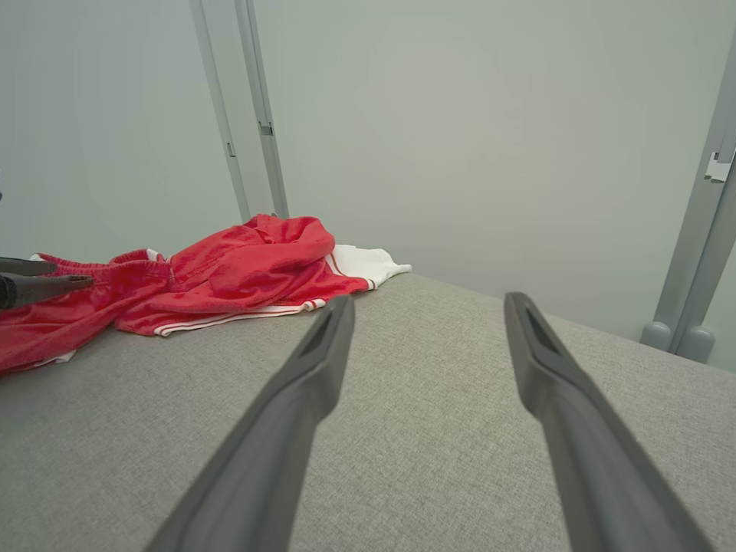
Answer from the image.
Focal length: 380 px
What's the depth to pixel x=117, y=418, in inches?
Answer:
11.4
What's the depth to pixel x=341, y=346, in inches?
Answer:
3.7
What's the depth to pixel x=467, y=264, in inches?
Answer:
28.8
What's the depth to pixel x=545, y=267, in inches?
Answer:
24.3
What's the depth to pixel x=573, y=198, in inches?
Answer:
21.5
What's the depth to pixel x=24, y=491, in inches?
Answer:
9.8
